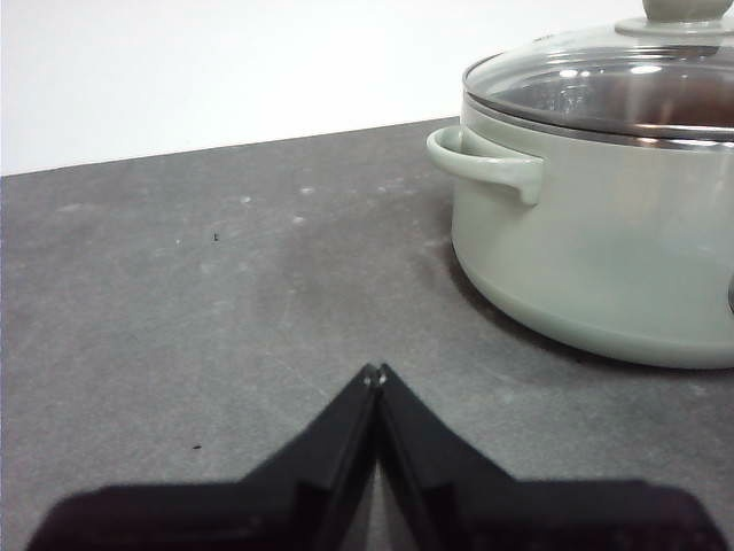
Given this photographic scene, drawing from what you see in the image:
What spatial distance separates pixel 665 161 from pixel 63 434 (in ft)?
1.077

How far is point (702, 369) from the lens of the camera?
0.967 ft

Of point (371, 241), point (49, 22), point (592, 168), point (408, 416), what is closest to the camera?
point (408, 416)

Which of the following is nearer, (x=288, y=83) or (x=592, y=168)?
(x=592, y=168)

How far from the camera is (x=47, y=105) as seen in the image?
64.9cm

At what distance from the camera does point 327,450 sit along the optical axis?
0.088 meters

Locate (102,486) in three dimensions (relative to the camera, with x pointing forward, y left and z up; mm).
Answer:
(253, 132, -101)

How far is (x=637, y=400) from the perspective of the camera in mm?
278

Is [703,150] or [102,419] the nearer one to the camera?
[703,150]

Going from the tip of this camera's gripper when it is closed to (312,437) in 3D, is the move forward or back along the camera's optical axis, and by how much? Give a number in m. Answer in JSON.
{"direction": "back", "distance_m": 0.040}

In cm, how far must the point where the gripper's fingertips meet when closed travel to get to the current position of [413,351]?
19.4

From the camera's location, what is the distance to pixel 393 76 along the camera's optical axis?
0.736m

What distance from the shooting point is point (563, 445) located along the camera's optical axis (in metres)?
0.257

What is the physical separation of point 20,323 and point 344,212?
0.909 ft

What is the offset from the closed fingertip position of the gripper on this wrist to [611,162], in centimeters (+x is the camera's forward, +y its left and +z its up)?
(10.2, -10.6, 7.8)

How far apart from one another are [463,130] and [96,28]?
54.1 cm

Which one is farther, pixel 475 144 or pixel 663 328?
pixel 475 144

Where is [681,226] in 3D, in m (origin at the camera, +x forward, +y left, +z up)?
(0.232, -0.136, 0.022)

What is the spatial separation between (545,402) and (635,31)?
0.680 ft

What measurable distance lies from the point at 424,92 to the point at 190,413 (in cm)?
60.6

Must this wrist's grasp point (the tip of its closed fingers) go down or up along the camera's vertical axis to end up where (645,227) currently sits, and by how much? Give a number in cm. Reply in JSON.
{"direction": "up", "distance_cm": 4.9}

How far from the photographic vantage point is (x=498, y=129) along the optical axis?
0.274 metres

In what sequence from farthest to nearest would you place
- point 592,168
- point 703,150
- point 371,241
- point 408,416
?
point 371,241 > point 592,168 > point 703,150 > point 408,416

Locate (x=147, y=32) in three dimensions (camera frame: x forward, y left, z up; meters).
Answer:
(0.638, 0.278, 0.297)

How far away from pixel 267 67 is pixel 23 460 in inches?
22.11

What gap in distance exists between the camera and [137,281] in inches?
16.38

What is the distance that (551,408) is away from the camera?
278 millimetres
